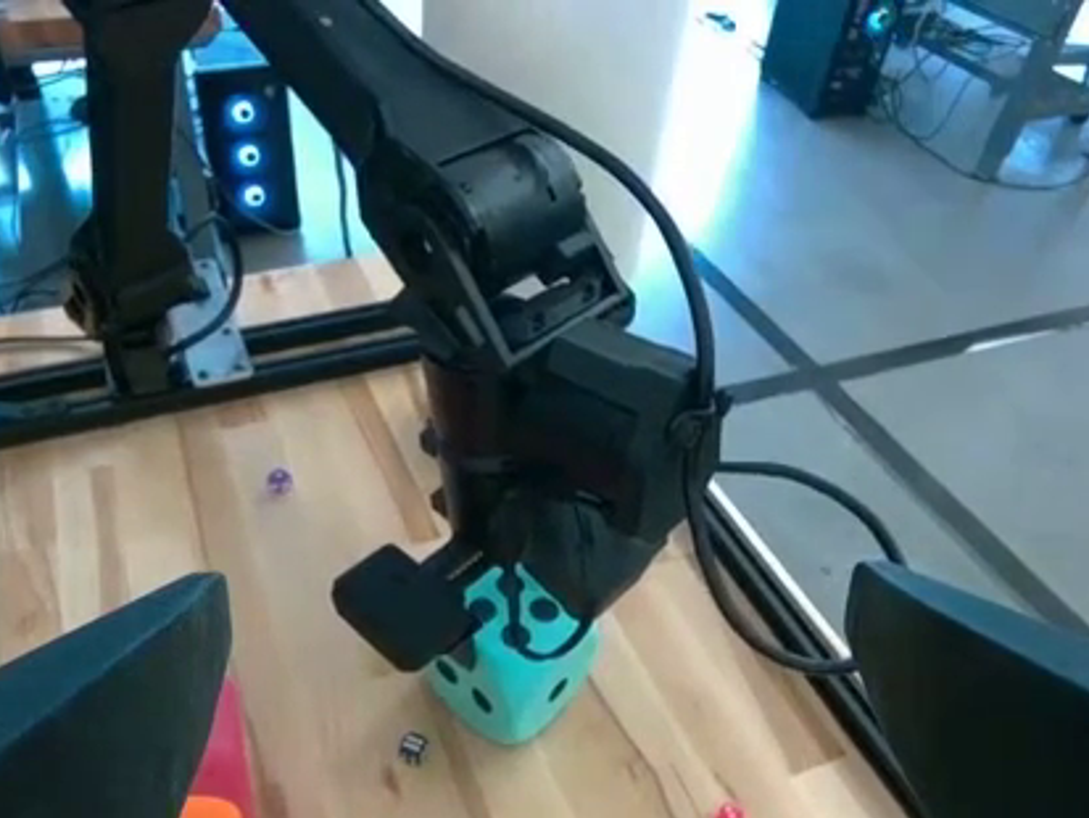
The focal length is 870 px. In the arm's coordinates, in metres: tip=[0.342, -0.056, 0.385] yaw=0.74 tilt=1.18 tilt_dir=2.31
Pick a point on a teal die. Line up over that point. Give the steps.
Teal die: at (515, 668)
Spot straight below the gripper: below the image
Error right in the image ≈ 0.010 m
Error up in the image ≈ 0.196 m
Image right, in the arm's axes = (cos(yaw), sin(yaw)) = (cos(0.74), sin(0.74)) = (0.738, 0.674)
Image up, in the arm's axes = (-sin(yaw), cos(yaw)) = (-0.674, 0.738)
Move = error right * image right + error up * image up = 0.010 * (0.738, 0.674) + 0.196 * (-0.674, 0.738) = (-0.125, 0.151) m
Goal = tip + move = (0.342, -0.056) + (-0.125, 0.151) = (0.217, 0.095) m
Distance to move = sqrt((-0.125)^2 + 0.151^2) = 0.196 m
Already lined up (within 0.02 m)? 0.196 >= 0.02, so no
